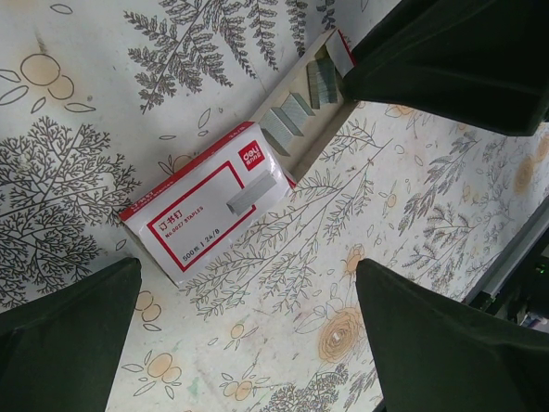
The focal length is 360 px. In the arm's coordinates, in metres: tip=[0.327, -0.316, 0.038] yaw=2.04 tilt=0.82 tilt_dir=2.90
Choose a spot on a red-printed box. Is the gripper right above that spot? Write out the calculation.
Red-printed box: at (189, 220)
Spot straight below the gripper: (227, 254)
Error right in the picture ≈ -0.017 m
Error up in the picture ≈ 0.019 m
Picture right, in the arm's axes = (cos(yaw), sin(yaw)) = (cos(2.04), sin(2.04)) = (-0.452, 0.892)
Picture up, in the arm's axes = (-sin(yaw), cos(yaw)) = (-0.892, -0.452)
Move = error right × picture right + error up × picture up = -0.017 × (-0.452, 0.892) + 0.019 × (-0.892, -0.452) = (-0.009, -0.024) m
New position = tip + move = (0.327, -0.316) + (-0.009, -0.024) = (0.318, -0.340) m
Distance to move = √((-0.009)² + (-0.024)²) = 0.026 m
Lined up (within 0.02 m)? 0.026 ≥ 0.02, so no
